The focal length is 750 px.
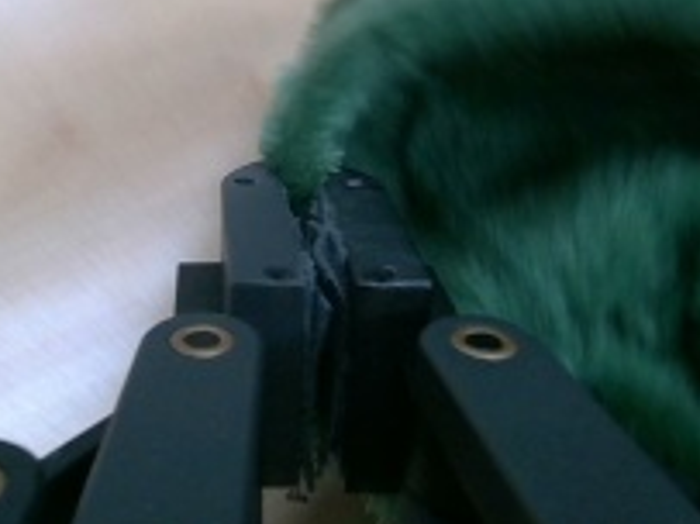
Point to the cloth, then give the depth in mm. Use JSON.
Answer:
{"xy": [594, 198], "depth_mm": 132}

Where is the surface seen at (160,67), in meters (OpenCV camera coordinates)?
(-0.040, -0.041, 0.151)

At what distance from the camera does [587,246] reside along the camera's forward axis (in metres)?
0.130

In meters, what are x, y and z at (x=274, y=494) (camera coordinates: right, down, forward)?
(-0.011, 0.034, 0.110)

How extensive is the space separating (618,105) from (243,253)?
73mm

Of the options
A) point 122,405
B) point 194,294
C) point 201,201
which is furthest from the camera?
point 201,201

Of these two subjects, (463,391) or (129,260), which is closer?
(463,391)

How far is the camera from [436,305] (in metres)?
0.087

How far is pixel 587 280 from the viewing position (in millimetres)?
129

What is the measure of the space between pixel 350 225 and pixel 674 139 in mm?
68

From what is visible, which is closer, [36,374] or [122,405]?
[122,405]

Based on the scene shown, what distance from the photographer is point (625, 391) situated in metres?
0.127

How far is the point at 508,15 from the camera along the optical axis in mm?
109

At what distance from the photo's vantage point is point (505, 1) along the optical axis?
4.27 inches

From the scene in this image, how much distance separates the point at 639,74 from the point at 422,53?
0.038 metres

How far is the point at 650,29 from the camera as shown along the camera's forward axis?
4.50 inches

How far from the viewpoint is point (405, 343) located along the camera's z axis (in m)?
0.086
